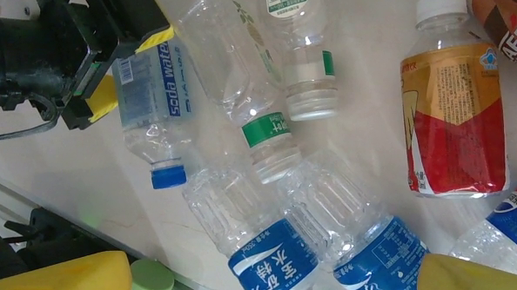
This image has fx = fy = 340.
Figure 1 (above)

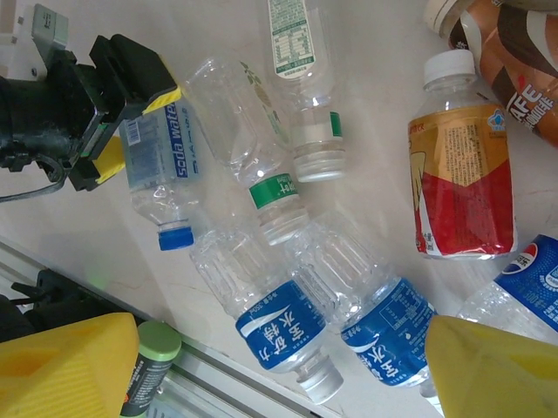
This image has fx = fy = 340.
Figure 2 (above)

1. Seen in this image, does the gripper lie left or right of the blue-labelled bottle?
right
